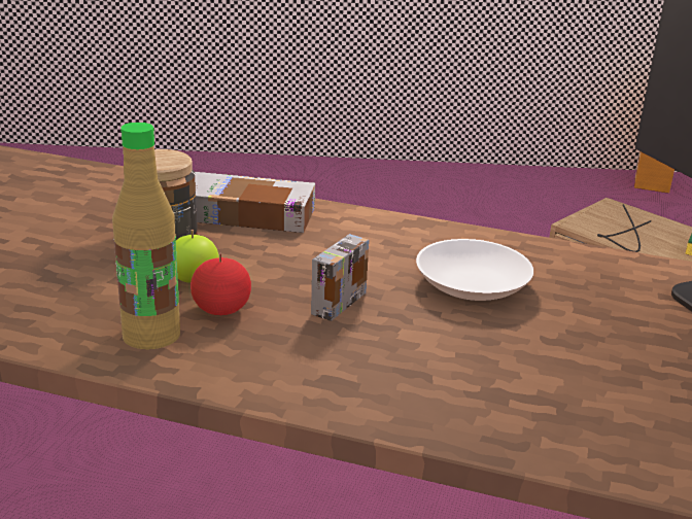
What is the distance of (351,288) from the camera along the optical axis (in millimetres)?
1019

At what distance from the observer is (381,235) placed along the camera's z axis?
1204 mm

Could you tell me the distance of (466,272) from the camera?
1.11 m

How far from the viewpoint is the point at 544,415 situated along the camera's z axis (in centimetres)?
85.2

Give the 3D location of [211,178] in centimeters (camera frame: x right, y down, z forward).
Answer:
(-18.8, -11.4, 125.4)

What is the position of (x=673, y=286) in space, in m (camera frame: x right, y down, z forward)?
(0.408, 0.034, 1.082)

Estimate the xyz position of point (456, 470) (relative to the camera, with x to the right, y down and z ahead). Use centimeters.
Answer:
(9.9, 18.9, 78.9)

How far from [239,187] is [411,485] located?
1.06 metres

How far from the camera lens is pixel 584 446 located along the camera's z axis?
2.663 ft

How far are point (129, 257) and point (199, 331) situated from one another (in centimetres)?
12.6

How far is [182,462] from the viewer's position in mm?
2079

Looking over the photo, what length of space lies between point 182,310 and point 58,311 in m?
0.13

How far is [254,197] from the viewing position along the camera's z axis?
3.942ft

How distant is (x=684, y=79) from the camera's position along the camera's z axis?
111.2 cm

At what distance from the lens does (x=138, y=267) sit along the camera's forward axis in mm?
889
